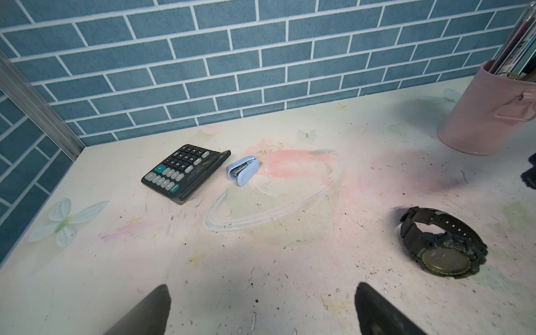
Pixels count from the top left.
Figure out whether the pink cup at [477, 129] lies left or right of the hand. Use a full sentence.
To grasp the pink cup at [477, 129], the jaws have to slide right.

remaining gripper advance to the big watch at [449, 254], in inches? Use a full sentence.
The gripper's remaining advance to be level with the big watch at [449, 254] is 3.2 inches.

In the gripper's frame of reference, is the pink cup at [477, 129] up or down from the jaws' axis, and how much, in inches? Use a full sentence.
Relative to where the jaws point in the wrist view, the pink cup at [477, 129] is 0.8 inches up.

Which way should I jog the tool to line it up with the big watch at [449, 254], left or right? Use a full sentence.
From the hand's current position, the big watch at [449, 254] is to the right.

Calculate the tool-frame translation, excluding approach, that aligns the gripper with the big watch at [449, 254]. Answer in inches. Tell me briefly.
It's 7.8 inches right and 2.7 inches down.

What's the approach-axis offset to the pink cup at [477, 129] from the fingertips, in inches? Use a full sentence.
Projected onto the approach axis, the distance from the fingertips to the pink cup at [477, 129] comes to 9.5 inches.

